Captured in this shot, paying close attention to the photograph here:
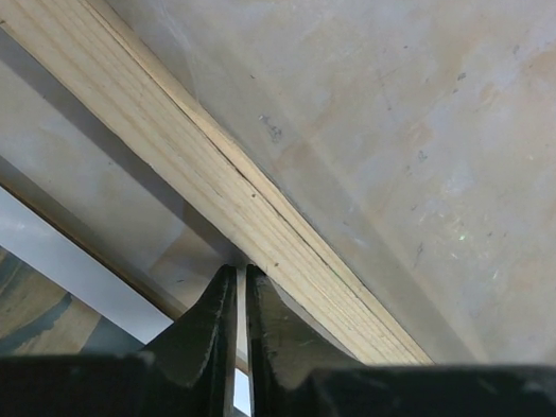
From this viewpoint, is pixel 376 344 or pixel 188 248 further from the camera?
pixel 376 344

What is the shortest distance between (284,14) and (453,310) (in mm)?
143

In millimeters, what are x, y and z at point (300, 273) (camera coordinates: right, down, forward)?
(7, 22, 157)

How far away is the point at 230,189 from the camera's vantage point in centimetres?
13.6

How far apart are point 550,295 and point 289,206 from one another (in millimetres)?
152

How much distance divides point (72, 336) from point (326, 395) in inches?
4.82

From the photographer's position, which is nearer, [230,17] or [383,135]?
[230,17]

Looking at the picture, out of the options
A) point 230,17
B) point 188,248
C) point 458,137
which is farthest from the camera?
point 458,137

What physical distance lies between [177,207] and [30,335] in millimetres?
57

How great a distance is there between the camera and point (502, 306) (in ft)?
0.701

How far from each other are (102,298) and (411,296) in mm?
120

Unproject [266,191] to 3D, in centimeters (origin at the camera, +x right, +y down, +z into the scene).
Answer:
(-0.4, -0.5, 14.1)

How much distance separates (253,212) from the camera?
0.142 metres

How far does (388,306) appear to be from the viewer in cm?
18.6

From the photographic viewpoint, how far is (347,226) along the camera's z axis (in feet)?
0.533

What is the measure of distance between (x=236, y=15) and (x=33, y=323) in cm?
10.3

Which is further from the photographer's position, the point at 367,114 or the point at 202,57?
the point at 367,114

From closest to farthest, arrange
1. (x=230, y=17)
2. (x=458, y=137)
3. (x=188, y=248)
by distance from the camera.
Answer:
(x=230, y=17), (x=188, y=248), (x=458, y=137)

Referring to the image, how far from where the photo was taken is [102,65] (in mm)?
110

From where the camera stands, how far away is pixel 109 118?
0.116 meters

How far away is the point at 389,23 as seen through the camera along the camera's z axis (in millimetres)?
139

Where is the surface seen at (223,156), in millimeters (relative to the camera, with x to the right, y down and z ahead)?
(-16, -15, 131)

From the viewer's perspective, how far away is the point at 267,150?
0.140 meters
